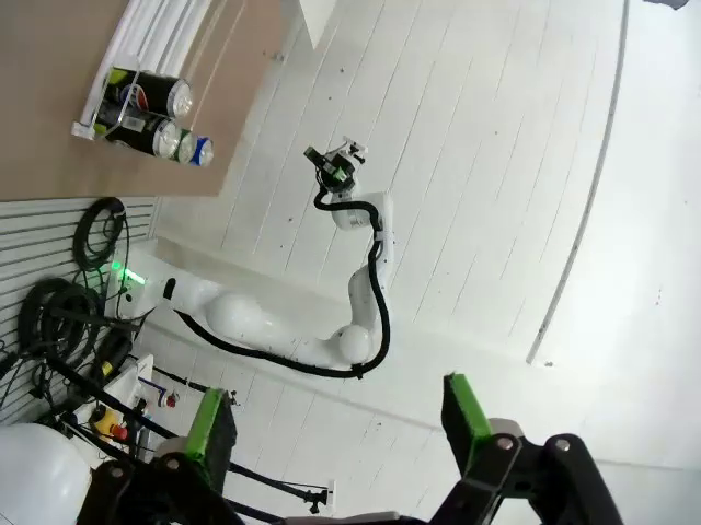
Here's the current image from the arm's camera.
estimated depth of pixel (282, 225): 2.14 m.
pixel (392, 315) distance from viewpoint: 2.20 m.
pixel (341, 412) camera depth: 2.27 m.
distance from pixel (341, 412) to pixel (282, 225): 1.15 m.
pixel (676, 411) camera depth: 2.19 m.
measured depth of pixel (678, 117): 1.93 m.
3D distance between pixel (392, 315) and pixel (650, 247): 1.76 m.
